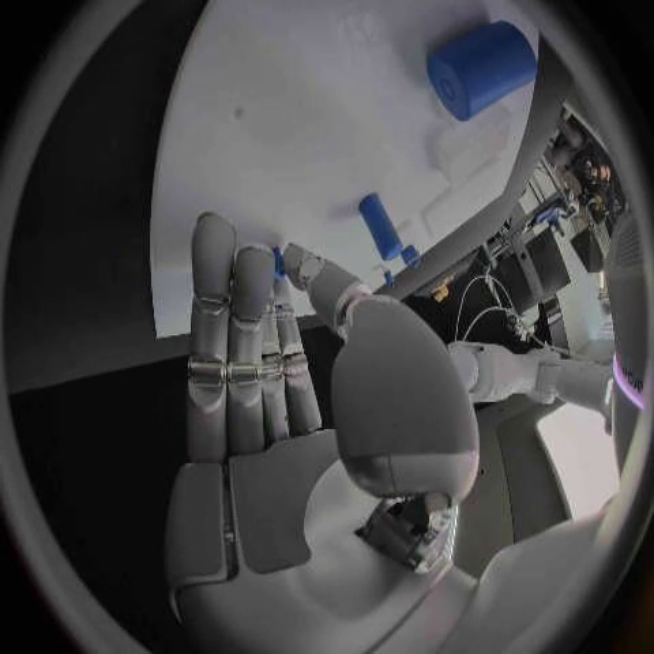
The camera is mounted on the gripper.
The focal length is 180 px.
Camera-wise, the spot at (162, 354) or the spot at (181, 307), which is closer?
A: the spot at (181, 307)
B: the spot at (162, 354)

A

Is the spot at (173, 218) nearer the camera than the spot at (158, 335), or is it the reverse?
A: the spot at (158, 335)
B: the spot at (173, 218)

B

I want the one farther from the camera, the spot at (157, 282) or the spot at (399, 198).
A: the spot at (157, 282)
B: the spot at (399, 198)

B

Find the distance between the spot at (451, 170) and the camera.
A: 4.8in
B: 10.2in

A

